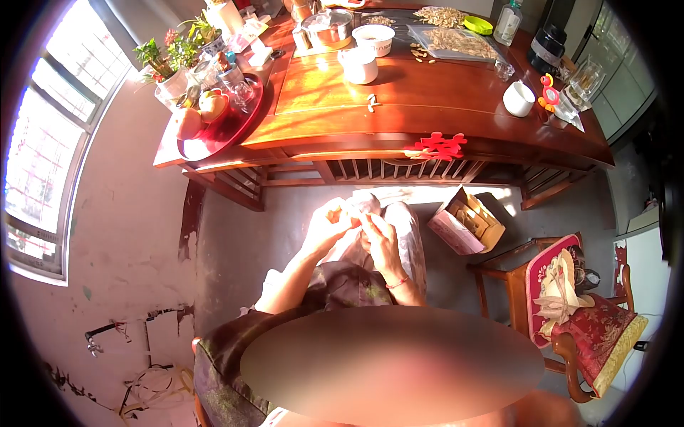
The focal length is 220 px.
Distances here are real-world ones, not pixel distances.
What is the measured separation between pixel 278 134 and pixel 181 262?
1112 millimetres

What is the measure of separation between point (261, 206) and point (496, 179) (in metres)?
1.43

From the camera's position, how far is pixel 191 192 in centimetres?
115.1

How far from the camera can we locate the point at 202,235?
1.22 meters

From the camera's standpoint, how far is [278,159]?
593 millimetres

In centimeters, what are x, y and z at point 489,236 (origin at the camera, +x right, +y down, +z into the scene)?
(63.6, 11.1, 79.3)

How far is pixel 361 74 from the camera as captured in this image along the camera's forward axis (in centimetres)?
46.0

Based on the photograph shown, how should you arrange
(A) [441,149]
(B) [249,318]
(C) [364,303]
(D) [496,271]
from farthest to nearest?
(D) [496,271] → (A) [441,149] → (C) [364,303] → (B) [249,318]

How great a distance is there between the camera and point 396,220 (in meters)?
0.63

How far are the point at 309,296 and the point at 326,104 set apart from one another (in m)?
0.44

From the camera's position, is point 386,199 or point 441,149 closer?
point 441,149

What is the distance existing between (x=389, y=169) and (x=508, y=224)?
795 millimetres

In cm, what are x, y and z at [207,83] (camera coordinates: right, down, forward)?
(-44.5, -42.0, 52.8)

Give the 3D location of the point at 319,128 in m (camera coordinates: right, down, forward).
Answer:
(-0.052, -0.183, 0.463)

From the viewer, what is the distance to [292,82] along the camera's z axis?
51.7 centimetres

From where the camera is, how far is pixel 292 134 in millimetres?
471

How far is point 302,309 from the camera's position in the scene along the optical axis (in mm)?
375

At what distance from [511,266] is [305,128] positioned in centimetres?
124.7

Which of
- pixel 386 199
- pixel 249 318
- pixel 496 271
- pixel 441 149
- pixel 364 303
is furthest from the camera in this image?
pixel 386 199

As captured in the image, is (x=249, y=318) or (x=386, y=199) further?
(x=386, y=199)

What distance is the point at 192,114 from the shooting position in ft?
1.39

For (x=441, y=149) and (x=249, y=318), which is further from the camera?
(x=441, y=149)

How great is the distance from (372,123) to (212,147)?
419 mm
